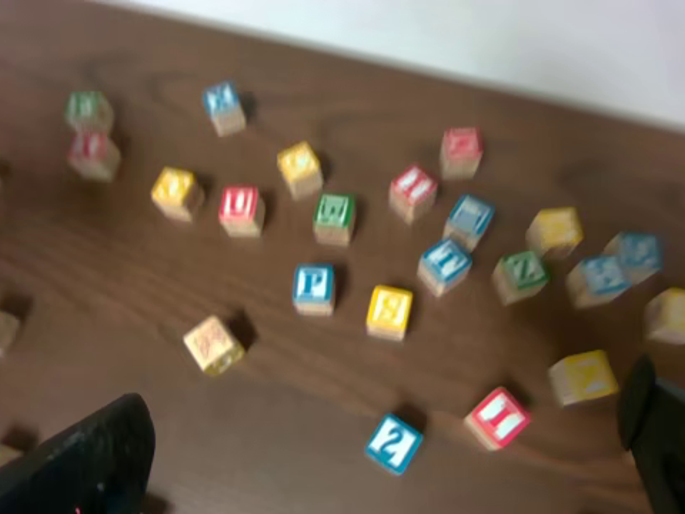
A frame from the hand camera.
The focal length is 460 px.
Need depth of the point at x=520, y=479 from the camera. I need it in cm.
Roughly 32.4 cm
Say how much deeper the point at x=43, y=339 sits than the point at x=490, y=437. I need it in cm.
Roughly 9.4 cm
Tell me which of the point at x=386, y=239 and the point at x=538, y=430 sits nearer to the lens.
The point at x=538, y=430
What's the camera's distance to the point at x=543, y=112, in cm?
Roughly 45.3 cm
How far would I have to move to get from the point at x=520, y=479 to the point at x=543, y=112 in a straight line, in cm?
Roughly 34.2 cm
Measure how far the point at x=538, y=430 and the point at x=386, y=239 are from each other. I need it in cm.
Roughly 19.6 cm
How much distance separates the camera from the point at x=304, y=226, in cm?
Roughly 42.4 cm
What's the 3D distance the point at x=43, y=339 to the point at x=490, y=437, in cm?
Roughly 36.7 cm
